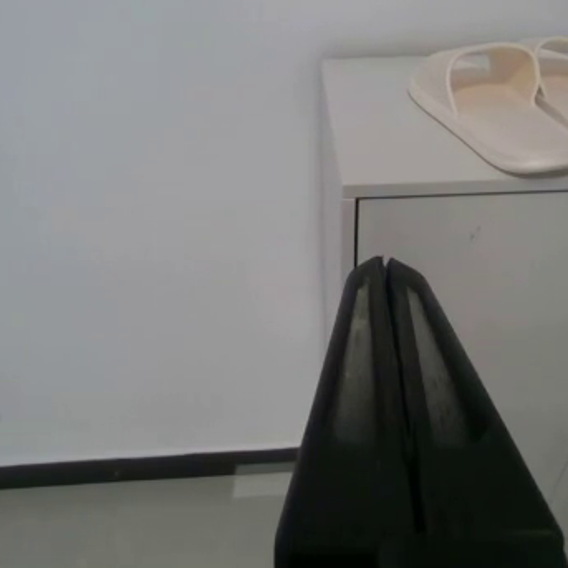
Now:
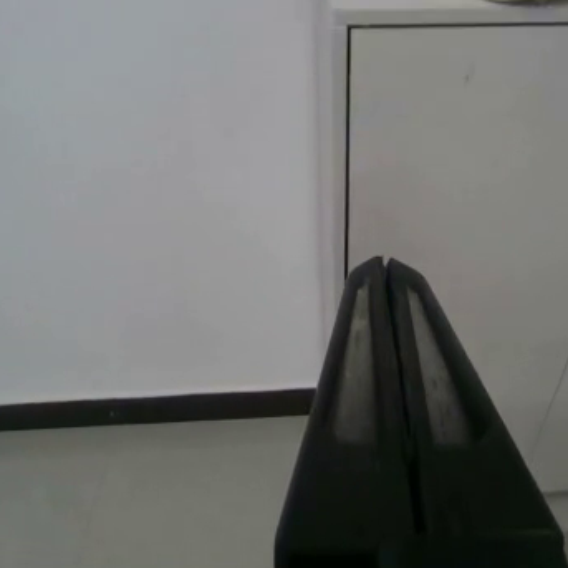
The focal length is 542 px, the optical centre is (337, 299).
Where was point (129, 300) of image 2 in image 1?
[134, 371]
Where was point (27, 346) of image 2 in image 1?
[32, 413]
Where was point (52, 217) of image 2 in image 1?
[57, 299]
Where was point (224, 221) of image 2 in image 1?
[228, 300]
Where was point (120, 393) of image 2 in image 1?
[123, 453]
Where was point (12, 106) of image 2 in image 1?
[18, 201]
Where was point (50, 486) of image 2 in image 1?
[55, 547]
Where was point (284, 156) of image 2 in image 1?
[287, 242]
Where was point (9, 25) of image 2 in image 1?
[16, 128]
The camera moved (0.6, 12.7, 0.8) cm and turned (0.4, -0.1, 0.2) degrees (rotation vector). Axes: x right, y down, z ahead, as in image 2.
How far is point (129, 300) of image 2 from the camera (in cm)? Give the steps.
Same point in image 1: (134, 371)
Lens distortion: small
With the camera's turn undone = (134, 371) rotated by (-0.4, 0.1, -0.2) degrees = (135, 376)
Parallax in y = 376 − 300 = 76 px
Pixels from centre = 376 − 299 = 77 px
Depth = (focal length × move down − pixels from centre × move ahead) / parallax = (542 × 12.7 − 77 × 0.8) / 76 = (6883.4 − 61.6) / 76 = 6821.8 / 76 = 89.8 cm
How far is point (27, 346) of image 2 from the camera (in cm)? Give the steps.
Same point in image 1: (32, 413)
Lens distortion: small
With the camera's turn undone = (32, 413) rotated by (-0.4, 0.1, -0.2) degrees = (33, 418)
Parallax in y = 418 − 346 = 72 px
Pixels from centre = 418 − 299 = 119 px
Depth = (focal length × move down − pixels from centre × move ahead) / parallax = (542 × 12.7 − 119 × 0.8) / 72 = (6883.4 − 95.2) / 72 = 6788.2 / 72 = 94.3 cm
